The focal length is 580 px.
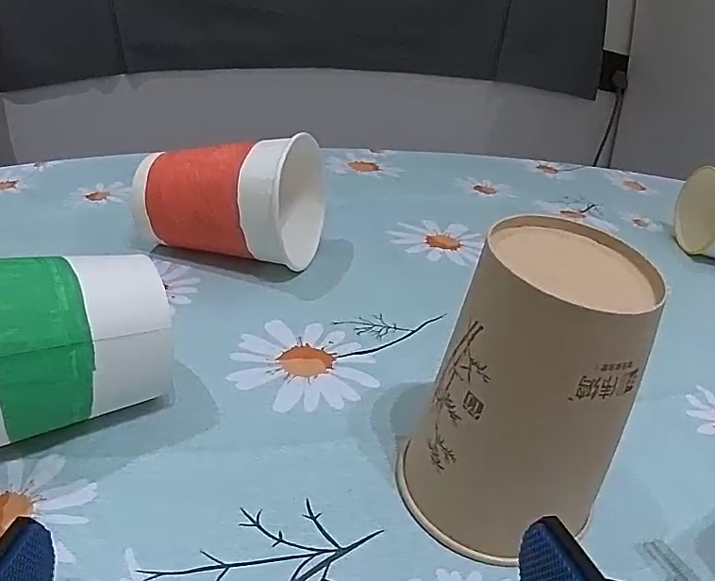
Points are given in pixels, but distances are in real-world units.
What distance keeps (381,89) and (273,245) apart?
0.83 metres

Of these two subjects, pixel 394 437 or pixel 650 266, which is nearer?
pixel 650 266

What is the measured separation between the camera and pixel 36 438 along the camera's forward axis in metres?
0.18

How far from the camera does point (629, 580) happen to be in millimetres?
155

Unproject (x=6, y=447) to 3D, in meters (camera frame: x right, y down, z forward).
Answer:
(-0.123, 0.053, 0.172)

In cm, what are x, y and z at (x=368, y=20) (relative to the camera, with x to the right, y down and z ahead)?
(3.1, -48.3, 96.0)

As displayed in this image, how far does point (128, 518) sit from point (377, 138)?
39.10 inches

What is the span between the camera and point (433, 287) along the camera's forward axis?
1.016 ft

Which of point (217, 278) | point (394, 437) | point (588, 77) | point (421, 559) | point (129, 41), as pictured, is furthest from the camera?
point (588, 77)

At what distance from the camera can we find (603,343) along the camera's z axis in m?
0.13

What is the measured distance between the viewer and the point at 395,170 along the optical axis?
1.604 feet

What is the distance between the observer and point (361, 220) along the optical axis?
1.257 feet

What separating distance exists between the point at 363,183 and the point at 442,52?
0.69 metres

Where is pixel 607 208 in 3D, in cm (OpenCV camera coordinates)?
(22.3, -7.6, 48.1)

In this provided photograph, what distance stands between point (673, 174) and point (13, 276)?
115.8 cm

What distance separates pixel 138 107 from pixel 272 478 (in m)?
0.93

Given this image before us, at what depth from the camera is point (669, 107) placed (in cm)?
101.0

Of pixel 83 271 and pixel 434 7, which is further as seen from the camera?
pixel 434 7

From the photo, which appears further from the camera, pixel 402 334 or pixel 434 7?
pixel 434 7

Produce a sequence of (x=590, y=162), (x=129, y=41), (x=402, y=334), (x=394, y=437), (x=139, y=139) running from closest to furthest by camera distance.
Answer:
1. (x=394, y=437)
2. (x=402, y=334)
3. (x=129, y=41)
4. (x=139, y=139)
5. (x=590, y=162)

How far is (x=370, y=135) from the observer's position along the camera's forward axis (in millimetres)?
1072

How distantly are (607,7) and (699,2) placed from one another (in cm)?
21.7

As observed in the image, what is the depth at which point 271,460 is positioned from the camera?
188mm
